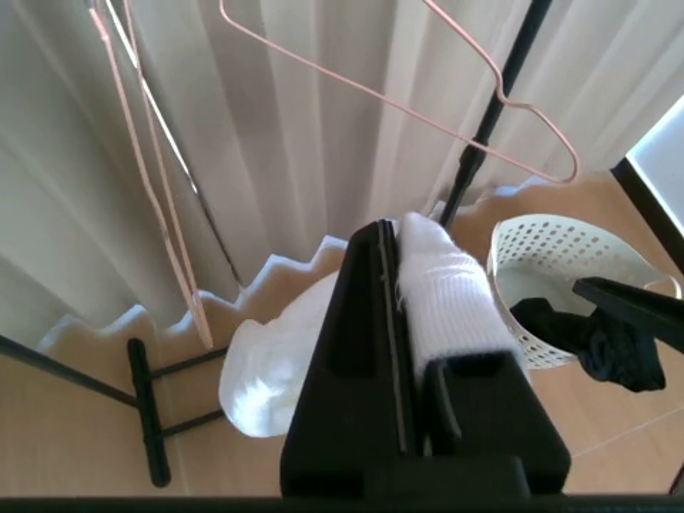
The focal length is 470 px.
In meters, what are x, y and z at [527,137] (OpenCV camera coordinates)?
(0.523, -0.336, 1.296)

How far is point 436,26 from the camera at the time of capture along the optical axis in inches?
33.29

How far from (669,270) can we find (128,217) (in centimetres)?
163.0

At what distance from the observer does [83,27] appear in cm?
62.1

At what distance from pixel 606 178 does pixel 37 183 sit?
1735mm

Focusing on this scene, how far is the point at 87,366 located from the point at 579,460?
1.384 metres

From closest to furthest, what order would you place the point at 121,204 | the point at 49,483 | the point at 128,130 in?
the point at 128,130
the point at 121,204
the point at 49,483

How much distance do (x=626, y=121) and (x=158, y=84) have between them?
1357 mm

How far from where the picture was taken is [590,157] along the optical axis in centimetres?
155.7

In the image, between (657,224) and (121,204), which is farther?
(657,224)

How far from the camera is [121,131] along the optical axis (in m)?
0.804

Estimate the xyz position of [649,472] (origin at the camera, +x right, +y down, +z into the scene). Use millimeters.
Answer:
(841, 592, 1241)

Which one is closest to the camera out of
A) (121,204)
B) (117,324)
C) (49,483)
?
(121,204)

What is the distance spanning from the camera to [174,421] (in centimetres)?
127.5

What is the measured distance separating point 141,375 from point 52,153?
72.5 cm

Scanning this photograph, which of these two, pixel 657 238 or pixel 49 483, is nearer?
pixel 49 483

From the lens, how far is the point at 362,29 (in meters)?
0.774

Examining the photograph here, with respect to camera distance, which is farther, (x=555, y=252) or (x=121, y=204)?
(x=555, y=252)

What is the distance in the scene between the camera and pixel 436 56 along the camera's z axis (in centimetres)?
91.4

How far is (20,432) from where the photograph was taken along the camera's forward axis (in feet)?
4.110

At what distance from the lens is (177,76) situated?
0.722 meters

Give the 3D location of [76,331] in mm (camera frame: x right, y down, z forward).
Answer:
(-767, 216, 1376)

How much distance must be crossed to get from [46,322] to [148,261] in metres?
0.408
